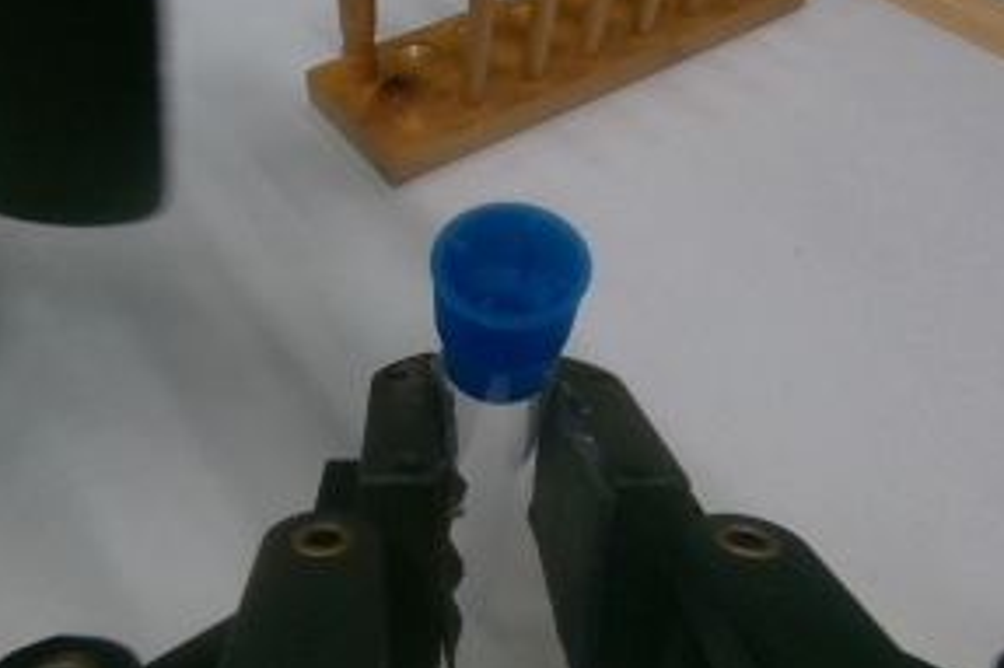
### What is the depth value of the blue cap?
2.9 inches.

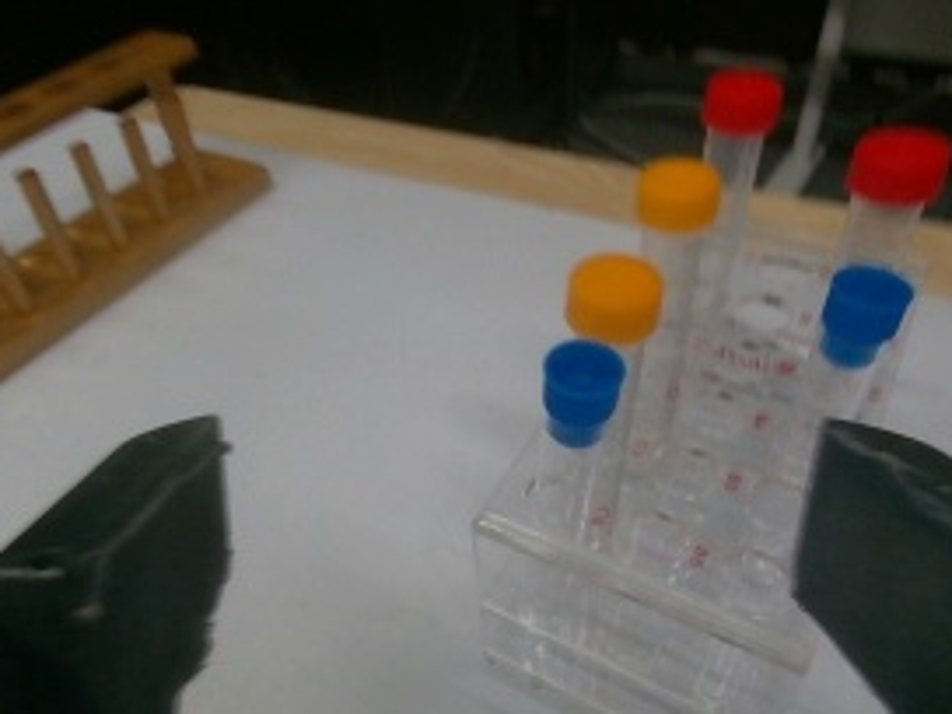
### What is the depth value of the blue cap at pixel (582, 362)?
6.6 inches.

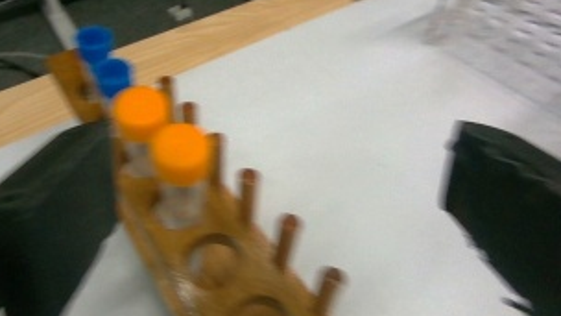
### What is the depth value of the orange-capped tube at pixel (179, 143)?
5.4 inches.

